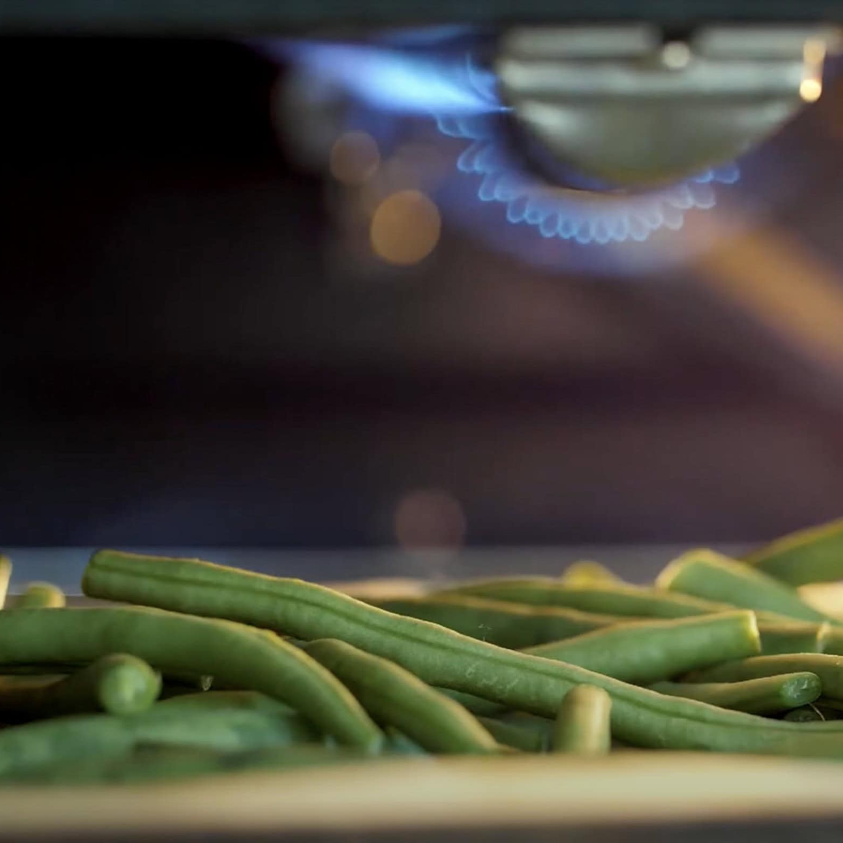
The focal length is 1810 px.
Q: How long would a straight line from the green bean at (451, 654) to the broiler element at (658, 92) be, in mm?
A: ~100 mm
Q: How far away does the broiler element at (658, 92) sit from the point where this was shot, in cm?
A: ~30.1 cm
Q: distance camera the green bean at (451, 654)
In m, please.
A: ~0.271 m
